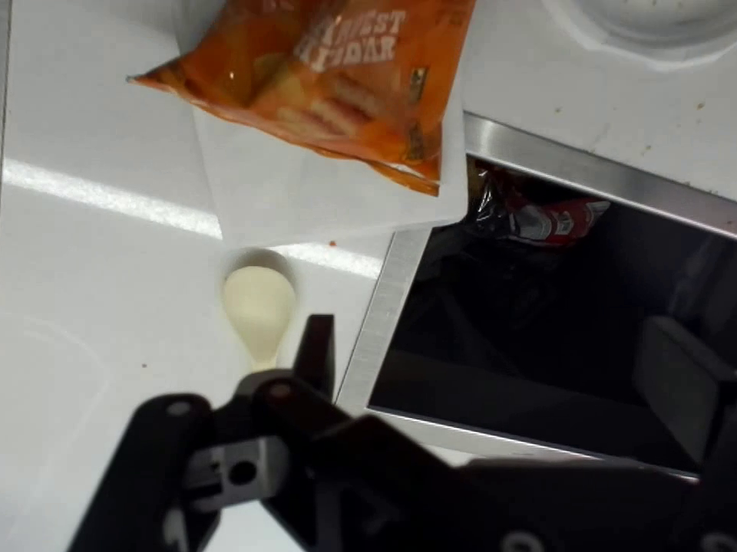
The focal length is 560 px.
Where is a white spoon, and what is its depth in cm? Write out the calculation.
Pixel: (259, 294)
Opposite edges: (243, 267), (279, 344)
Span in the image = √((279 - 243)² + (344 - 267)²) = 85 px
Actual span ≈ 4.7 cm
Depth = focal length · actual span / span in the image = 560 · 4.7 / 85 = 31.0 cm
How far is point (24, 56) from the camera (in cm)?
24.3
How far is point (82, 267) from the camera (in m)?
0.283
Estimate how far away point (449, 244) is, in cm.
65.8
